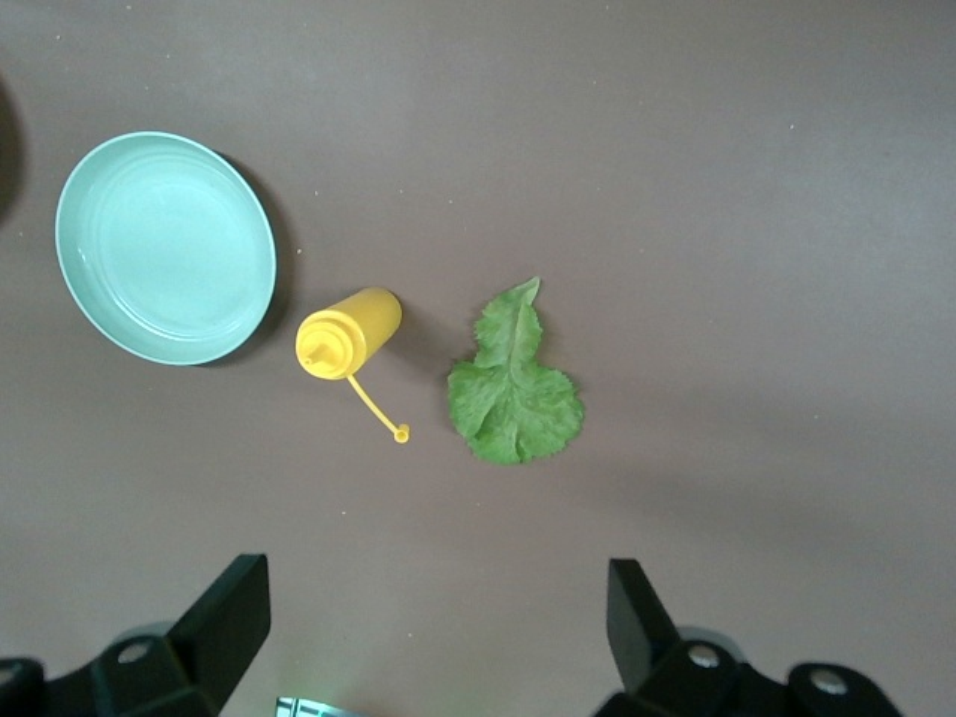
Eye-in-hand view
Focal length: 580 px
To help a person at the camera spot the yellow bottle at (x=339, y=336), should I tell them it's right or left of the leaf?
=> left
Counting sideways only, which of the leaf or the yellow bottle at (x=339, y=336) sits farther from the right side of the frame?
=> the yellow bottle
